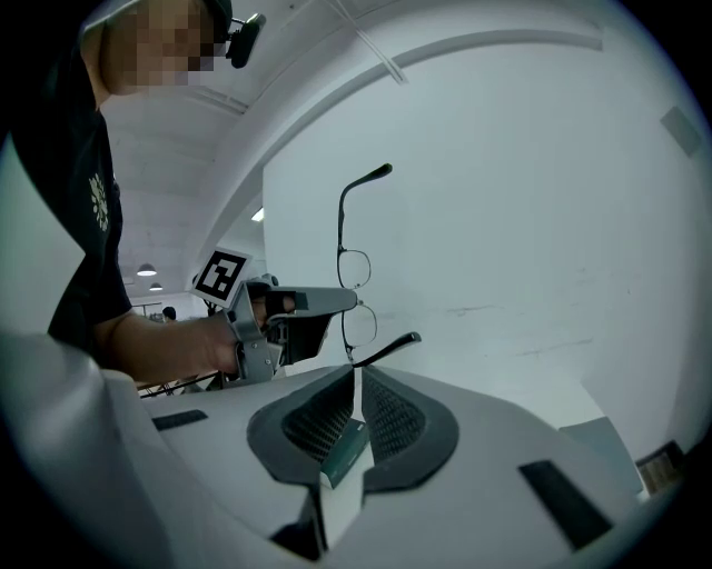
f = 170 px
Q: Taking depth into account, what's the distance between pixel <472, 178> and pixel <275, 149> (metres)? Just the number.
A: 1.220
Q: Taking depth into account, what's the distance between pixel <394, 307> and pixel <447, 169> (metres)? Just the number.
A: 0.494
Q: Taking depth into account, what's the distance between pixel <297, 285> and pixel <401, 133> (metres)? Just the number.
A: 0.819
